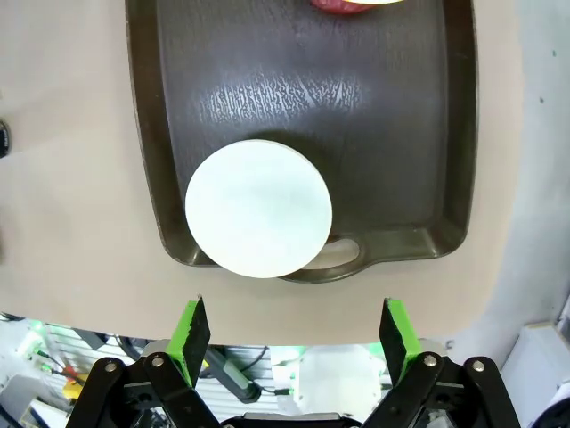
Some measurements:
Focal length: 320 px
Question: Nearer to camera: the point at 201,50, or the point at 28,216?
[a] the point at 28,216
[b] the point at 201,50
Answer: b

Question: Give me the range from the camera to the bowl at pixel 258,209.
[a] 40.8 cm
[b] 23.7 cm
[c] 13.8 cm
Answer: b

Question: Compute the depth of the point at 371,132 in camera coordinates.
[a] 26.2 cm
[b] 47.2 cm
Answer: a

